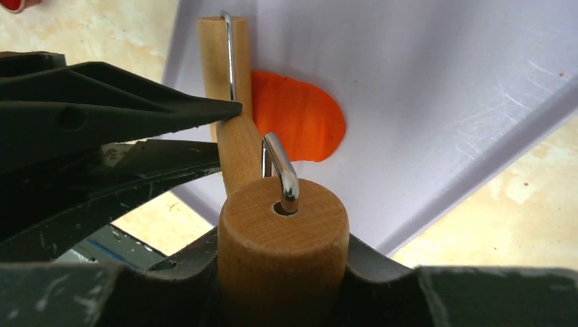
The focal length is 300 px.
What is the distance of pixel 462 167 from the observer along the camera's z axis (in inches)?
7.04

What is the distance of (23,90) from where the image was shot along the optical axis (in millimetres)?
106

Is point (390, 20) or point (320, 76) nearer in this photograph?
point (390, 20)

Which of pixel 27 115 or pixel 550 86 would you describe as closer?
pixel 27 115

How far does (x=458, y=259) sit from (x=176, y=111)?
20.8 centimetres

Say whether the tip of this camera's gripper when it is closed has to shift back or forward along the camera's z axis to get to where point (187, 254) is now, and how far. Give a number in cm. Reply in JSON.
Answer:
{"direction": "back", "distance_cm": 6.8}

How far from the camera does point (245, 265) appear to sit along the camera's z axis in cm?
6.7

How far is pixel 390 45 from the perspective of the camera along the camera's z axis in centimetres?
16.6

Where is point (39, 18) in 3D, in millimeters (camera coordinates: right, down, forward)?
(-246, -144, 287)

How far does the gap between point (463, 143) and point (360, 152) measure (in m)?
0.062

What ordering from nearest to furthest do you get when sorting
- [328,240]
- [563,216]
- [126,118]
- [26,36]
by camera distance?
[328,240], [126,118], [563,216], [26,36]

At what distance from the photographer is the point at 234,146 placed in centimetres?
15.0

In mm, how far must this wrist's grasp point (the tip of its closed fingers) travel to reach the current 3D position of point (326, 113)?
79

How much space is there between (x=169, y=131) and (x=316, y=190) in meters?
0.078

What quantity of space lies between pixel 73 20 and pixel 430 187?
335 mm

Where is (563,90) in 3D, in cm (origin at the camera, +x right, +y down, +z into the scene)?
(13.4, -3.7, 14.3)

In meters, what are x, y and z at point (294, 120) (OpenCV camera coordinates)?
(0.003, -0.031, 0.208)

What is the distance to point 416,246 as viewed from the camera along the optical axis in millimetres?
217

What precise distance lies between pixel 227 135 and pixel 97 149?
66 mm

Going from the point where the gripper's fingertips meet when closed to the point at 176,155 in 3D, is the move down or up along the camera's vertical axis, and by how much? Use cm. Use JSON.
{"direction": "up", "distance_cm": 2.6}

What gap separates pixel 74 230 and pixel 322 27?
163 millimetres

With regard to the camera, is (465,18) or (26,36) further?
(26,36)

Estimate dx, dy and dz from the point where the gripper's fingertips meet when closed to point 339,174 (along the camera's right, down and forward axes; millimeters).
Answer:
(41, -14, 69)

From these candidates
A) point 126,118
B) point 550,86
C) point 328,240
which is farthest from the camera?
point 550,86

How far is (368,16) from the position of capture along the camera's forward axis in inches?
6.44

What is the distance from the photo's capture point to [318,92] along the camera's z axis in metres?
0.195

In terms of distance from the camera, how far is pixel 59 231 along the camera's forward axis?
0.360 feet
